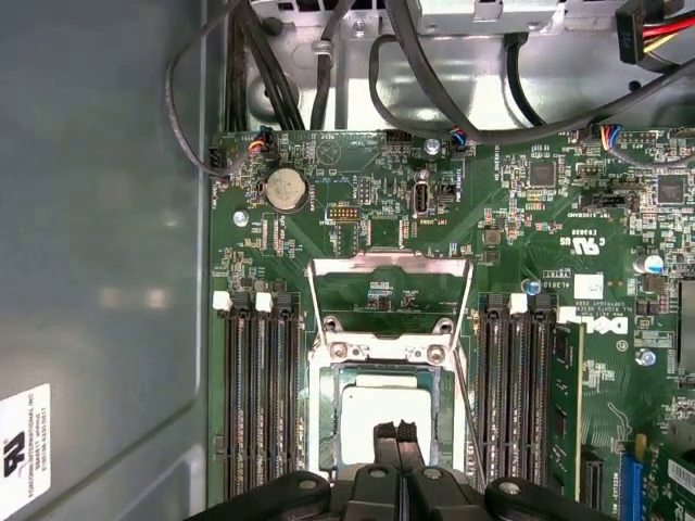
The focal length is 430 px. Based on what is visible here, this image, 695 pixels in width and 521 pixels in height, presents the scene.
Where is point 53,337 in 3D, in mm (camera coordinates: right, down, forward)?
(-81, 19, 119)

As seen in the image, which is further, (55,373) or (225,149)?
(225,149)

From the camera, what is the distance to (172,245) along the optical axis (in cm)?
18.6

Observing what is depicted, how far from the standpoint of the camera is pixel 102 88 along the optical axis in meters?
0.137

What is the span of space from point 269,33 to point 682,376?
0.267 metres

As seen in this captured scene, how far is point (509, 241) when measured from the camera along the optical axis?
20.5 centimetres

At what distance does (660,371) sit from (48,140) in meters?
0.256

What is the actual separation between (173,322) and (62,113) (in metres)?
0.097

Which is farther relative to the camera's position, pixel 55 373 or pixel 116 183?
pixel 116 183

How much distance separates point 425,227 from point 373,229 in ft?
0.083

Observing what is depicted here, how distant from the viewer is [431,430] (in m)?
0.203

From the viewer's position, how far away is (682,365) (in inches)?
7.74

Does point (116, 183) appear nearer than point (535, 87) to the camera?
Yes

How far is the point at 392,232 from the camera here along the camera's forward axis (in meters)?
0.210

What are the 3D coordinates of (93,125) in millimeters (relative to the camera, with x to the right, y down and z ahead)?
(-78, -45, 132)

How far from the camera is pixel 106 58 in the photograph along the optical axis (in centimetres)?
13.8

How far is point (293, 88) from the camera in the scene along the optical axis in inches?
9.07

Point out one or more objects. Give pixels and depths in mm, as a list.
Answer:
- cpu cover (391,263): 202 mm
